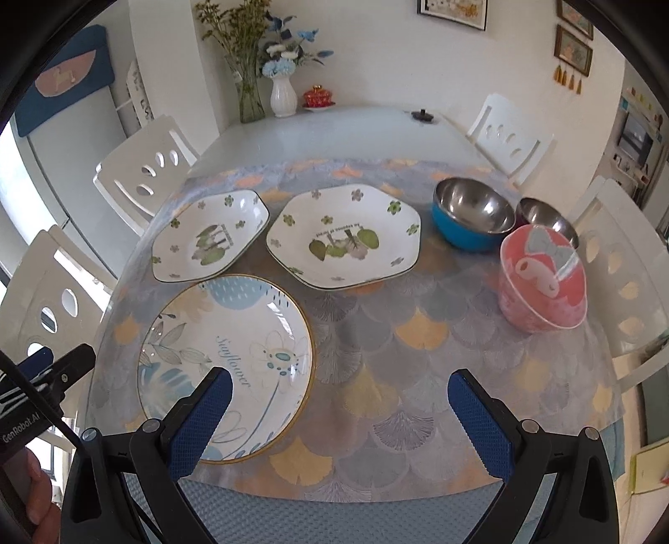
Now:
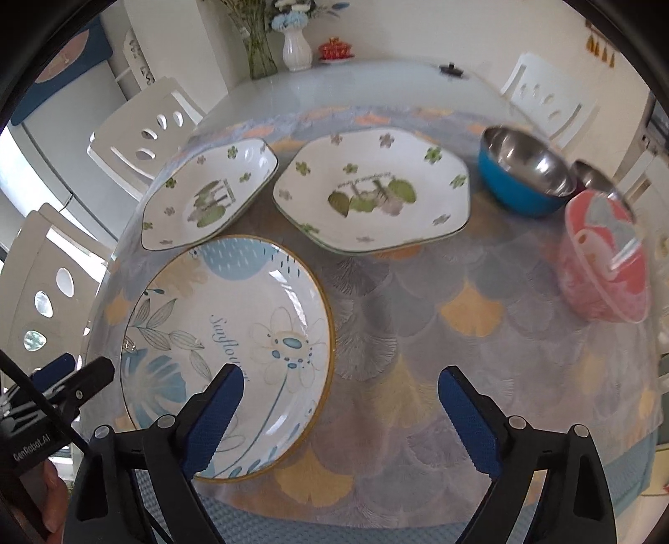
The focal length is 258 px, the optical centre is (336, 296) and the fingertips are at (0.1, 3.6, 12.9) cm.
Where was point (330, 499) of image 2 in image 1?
[316, 479]
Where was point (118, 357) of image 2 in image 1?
[133, 369]
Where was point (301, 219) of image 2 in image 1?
[288, 263]
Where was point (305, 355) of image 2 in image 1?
[293, 365]
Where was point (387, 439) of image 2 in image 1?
[357, 427]
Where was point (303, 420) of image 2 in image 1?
[291, 413]
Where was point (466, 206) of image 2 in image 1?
[417, 249]
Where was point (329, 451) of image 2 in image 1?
[312, 438]
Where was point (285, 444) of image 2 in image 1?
[278, 430]
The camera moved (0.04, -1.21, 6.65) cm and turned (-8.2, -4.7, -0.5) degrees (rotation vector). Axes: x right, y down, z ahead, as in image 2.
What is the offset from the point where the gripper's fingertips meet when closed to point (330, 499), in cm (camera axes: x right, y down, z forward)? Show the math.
In image 1: (316, 479)
Lens distortion: too large to triangulate
Estimated depth: about 14.0 cm
Right of the camera: about -0.4 cm
Down from the camera: about 14.3 cm
Offset = (right, down, depth) - fingertips = (-0.4, 14.3, 14.0) - (0.1, 3.6, 12.9) = (-0.5, 10.7, 1.1) cm
Between the fingers? no
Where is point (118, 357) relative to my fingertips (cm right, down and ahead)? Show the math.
In image 1: (133, 369)
Lens distortion: too large to triangulate
Estimated depth: about 20.4 cm
Right of the camera: about -24.2 cm
Down from the camera: about 6.8 cm
Offset = (right, down, depth) - fingertips = (-24.2, 6.8, 20.4) - (0.1, 3.6, 12.9) = (-24.3, 3.2, 7.5) cm
Between the fingers? no
